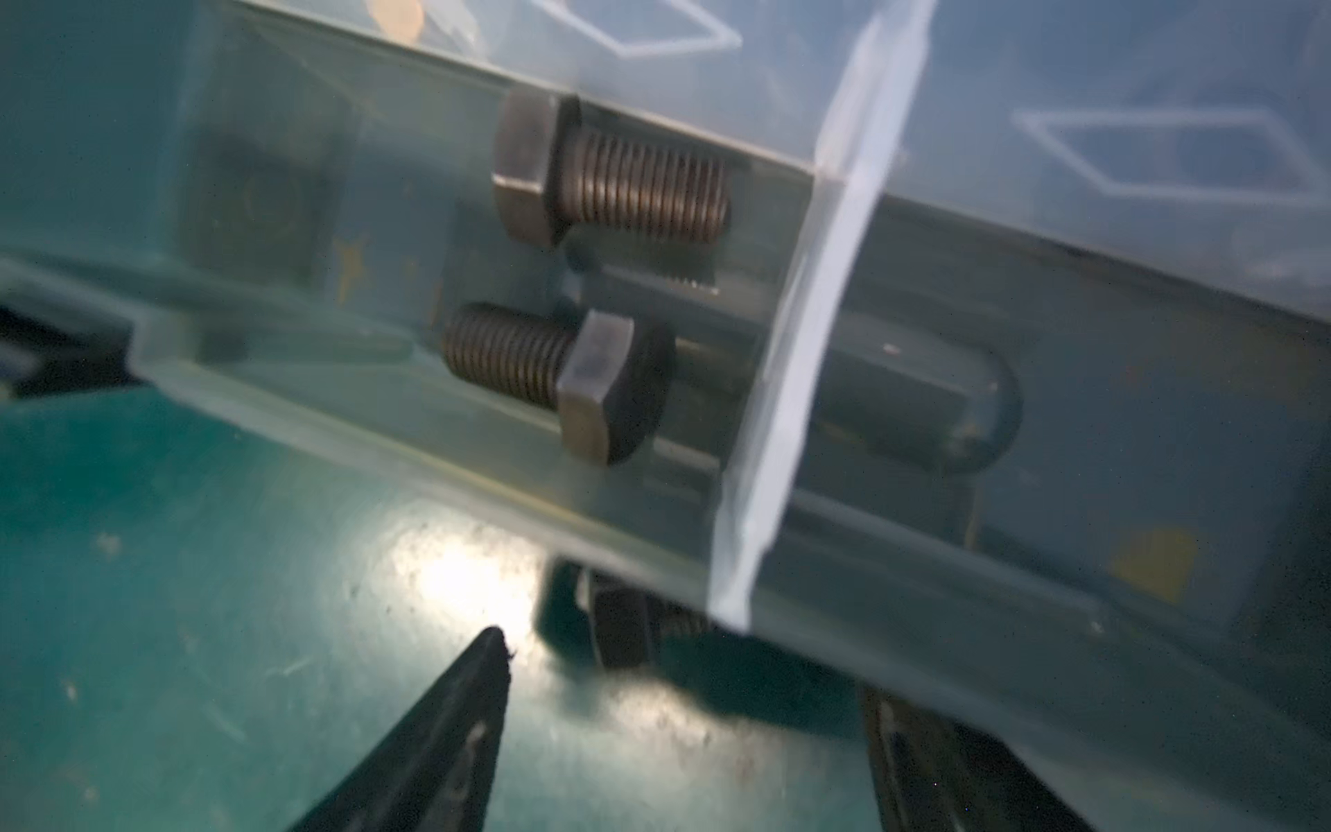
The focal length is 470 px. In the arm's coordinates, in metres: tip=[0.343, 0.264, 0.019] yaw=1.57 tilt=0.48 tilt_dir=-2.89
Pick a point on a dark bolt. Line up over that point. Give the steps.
Dark bolt: pixel (624, 628)
Where the gripper would land: (688, 656)
Offset right in the picture ≈ -0.009 m
Offset up in the picture ≈ 0.016 m
Picture right, in the arm's axes = (cos(yaw), sin(yaw)) = (cos(1.57), sin(1.57)) = (0.001, 1.000)
Picture up, in the arm's axes = (-sin(yaw), cos(yaw)) = (-1.000, 0.001)
Move = offset right × picture right + offset up × picture up = -0.009 × (0.001, 1.000) + 0.016 × (-1.000, 0.001) = (-0.016, -0.009) m
New position = tip + move = (0.343, 0.264) + (-0.016, -0.009) = (0.327, 0.255) m
Length of the move = √((-0.016)² + (-0.009)²) = 0.018 m
Lined up before the move (within 0.02 m)? 0.018 < 0.02, so yes
